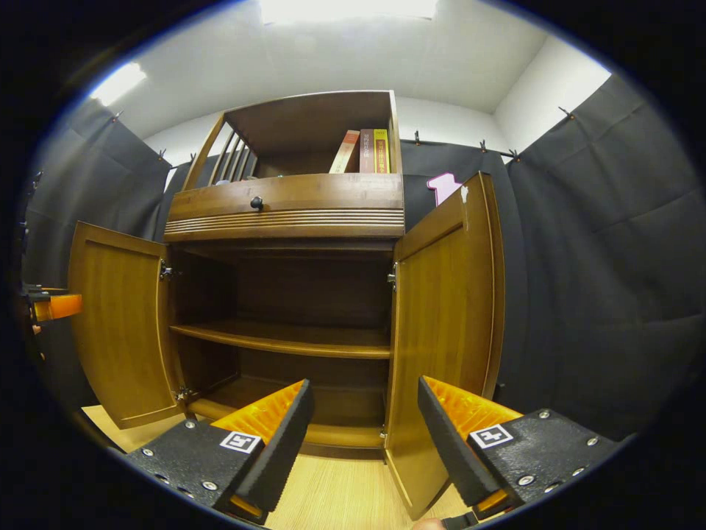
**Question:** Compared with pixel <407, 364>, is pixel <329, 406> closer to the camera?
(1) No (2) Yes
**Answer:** 1

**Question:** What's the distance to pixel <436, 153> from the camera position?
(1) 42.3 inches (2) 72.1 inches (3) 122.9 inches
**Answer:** 1

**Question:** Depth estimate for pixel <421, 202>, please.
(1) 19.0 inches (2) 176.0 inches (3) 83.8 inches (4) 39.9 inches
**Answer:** 4

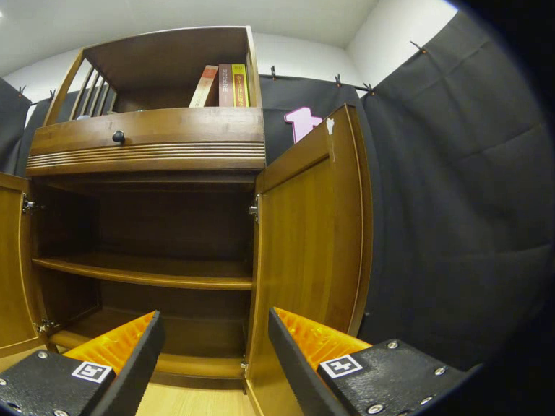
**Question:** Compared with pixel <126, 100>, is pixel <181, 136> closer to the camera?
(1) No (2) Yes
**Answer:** 2

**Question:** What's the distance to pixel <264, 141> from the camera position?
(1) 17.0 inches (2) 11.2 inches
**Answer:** 1

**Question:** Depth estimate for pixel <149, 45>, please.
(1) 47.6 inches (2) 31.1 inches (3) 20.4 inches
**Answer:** 3

